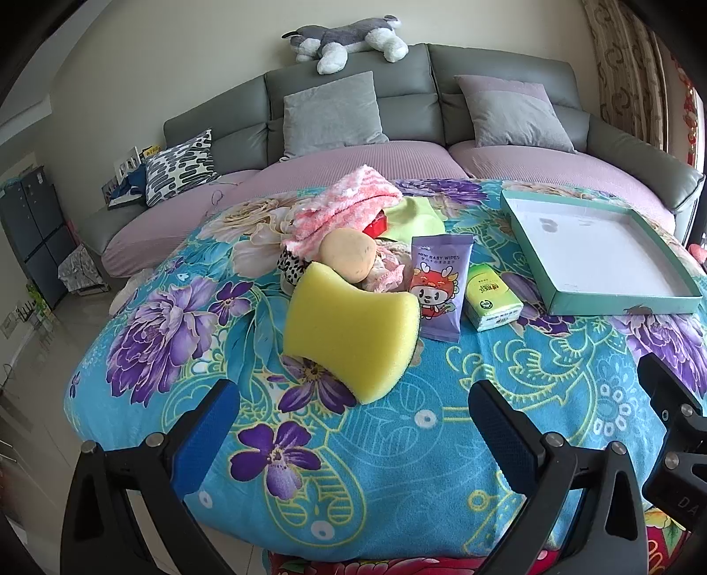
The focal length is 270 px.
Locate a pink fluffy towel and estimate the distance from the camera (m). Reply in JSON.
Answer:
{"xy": [340, 208], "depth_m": 0.263}

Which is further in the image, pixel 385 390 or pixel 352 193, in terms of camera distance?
pixel 352 193

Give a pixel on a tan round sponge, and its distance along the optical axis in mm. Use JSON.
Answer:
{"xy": [348, 254], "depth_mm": 227}

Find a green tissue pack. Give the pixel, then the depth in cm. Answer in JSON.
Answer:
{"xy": [491, 299], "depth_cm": 21.0}

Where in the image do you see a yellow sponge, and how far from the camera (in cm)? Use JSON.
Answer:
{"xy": [348, 330], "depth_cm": 17.8}

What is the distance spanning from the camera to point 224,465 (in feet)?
0.518

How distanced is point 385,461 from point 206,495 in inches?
5.28

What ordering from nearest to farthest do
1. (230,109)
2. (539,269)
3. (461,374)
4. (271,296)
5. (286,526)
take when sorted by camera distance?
(286,526)
(461,374)
(539,269)
(271,296)
(230,109)

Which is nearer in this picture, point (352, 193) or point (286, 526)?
point (286, 526)

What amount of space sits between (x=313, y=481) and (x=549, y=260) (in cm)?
32.8

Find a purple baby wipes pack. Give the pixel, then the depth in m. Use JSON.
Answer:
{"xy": [439, 288], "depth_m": 0.223}

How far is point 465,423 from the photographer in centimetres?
15.8

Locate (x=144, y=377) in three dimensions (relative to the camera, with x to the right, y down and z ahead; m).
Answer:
(-0.228, 0.080, 0.226)

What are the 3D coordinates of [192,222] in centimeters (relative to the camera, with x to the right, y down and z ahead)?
(-52.6, -27.0, 75.3)

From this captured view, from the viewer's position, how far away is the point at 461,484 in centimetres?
12.7

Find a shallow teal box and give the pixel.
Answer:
(618, 303)

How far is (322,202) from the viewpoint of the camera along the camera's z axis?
0.260 m

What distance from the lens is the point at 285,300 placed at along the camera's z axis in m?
0.289

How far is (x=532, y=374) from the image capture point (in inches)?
6.80

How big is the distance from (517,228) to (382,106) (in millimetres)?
937

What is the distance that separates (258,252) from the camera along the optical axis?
37.7cm

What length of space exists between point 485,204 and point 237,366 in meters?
0.420

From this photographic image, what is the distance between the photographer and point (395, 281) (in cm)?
23.8
